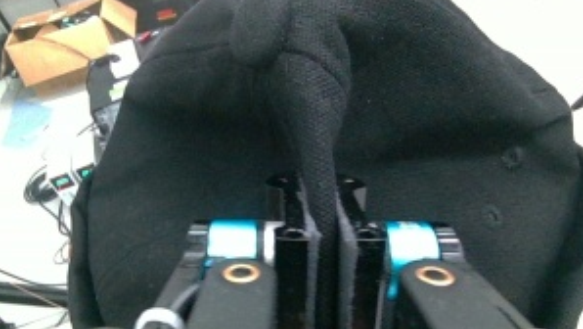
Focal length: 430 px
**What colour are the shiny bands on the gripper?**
Light blue

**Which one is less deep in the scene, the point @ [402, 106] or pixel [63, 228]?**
the point @ [402, 106]

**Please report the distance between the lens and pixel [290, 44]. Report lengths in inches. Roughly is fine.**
around 4 in

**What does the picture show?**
A robot gripper is pinching a fold of dark fabric, with an open box and some cables on a light surface behind it.

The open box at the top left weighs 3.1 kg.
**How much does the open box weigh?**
The open box weighs 3.1 kg.

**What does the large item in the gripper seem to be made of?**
It seems to be made of woven or knitted fabric.

